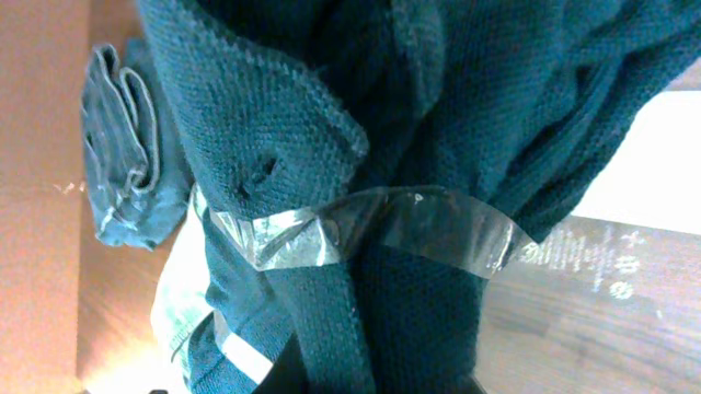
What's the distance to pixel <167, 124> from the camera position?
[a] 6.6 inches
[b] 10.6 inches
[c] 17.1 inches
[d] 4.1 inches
[c]
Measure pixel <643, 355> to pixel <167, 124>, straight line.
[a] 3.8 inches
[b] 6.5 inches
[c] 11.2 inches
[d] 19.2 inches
[d]
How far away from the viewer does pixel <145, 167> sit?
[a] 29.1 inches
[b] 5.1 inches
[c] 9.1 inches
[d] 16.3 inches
[d]
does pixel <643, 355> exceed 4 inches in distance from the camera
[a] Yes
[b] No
[a]
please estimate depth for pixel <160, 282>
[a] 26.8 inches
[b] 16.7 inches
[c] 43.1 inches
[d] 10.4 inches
[b]
